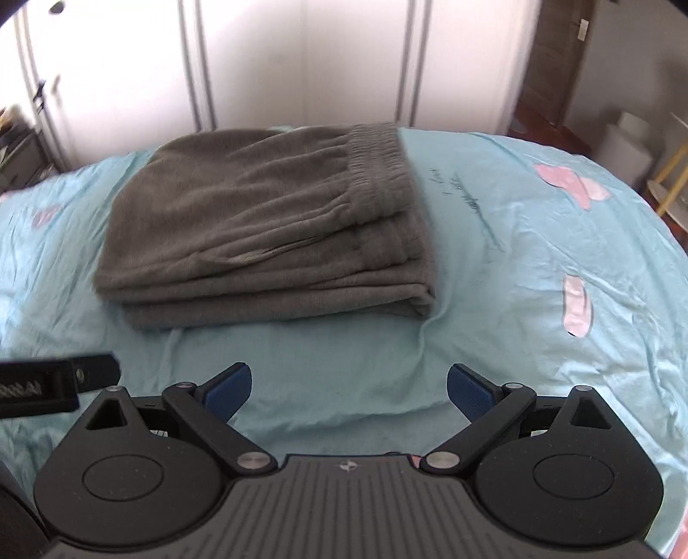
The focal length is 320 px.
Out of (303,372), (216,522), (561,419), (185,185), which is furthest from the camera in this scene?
(185,185)

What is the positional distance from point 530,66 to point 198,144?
2998mm

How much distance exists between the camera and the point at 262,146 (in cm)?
34.0

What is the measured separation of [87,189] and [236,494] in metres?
0.65

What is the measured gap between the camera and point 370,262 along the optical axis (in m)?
0.27

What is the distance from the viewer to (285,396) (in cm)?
23.8

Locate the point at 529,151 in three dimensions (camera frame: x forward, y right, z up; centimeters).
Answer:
(52.0, 35.4, 28.6)

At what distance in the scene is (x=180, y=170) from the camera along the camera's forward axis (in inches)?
12.73

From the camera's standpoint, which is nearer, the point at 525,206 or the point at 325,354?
the point at 325,354

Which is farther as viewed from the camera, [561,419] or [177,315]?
[177,315]

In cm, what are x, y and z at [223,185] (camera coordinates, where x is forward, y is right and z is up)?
(31.5, -13.8, 11.8)

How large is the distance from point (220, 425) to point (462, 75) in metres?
1.47

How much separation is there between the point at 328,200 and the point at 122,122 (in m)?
1.39

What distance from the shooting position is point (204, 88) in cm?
99.4

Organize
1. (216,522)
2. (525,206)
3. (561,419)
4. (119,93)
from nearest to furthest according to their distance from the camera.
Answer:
(216,522), (561,419), (525,206), (119,93)

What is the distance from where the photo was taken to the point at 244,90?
41.03 inches

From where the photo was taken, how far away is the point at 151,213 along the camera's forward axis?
0.28 meters

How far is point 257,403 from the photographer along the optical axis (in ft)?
0.76

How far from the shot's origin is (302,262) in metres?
0.27

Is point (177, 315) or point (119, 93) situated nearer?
point (177, 315)

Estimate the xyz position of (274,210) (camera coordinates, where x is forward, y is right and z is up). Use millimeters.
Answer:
(277, -69, 77)

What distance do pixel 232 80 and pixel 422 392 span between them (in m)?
1.30

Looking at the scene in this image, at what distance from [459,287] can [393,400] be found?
136mm
